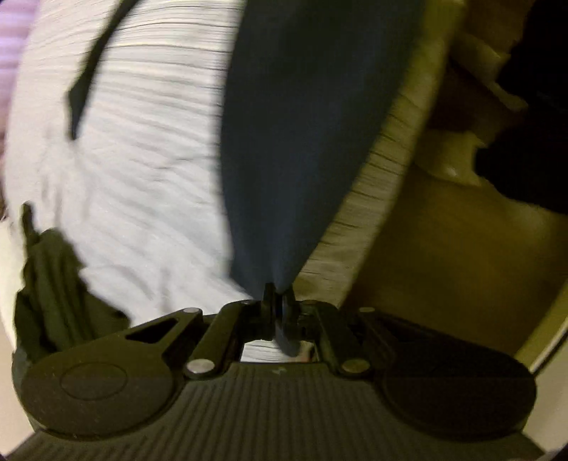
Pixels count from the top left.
Seen from the camera, which is farther off, pixel (72, 332) or pixel (365, 366)? -> pixel (72, 332)
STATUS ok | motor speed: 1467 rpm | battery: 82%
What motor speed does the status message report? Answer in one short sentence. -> The motor speed is 1467 rpm.
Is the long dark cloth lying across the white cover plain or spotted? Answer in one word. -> Plain
Does the camera see pixel (449, 343) at a greater distance than pixel (368, 439)? Write 1 for yes and 0 for no. -> 1
Measure the straight-line distance from the spot at (149, 184) to pixel (127, 231). -> roughly 6.6 cm
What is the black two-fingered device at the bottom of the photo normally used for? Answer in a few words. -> Gripping and picking up objects
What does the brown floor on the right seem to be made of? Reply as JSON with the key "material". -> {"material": "wood"}
What distance separates the spot at (149, 184) from the camera? -> roughly 23.6 cm
